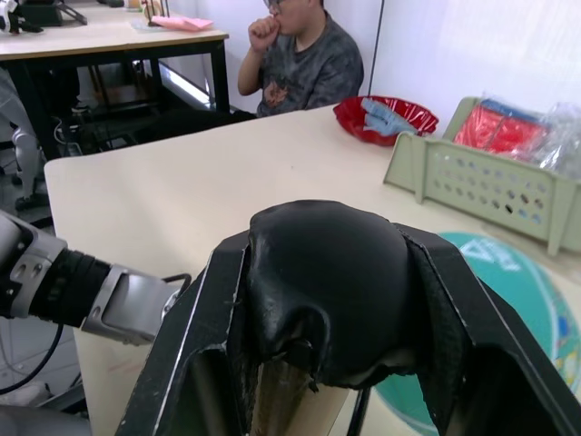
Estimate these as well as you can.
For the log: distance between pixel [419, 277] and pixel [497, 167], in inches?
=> 20.0 inches
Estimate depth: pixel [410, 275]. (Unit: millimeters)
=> 69 millimeters
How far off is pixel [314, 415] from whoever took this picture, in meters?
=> 0.094 meters
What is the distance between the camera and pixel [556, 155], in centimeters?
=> 48.9 centimeters
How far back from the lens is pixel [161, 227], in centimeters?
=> 53.3 centimeters
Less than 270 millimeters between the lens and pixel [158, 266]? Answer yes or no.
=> no
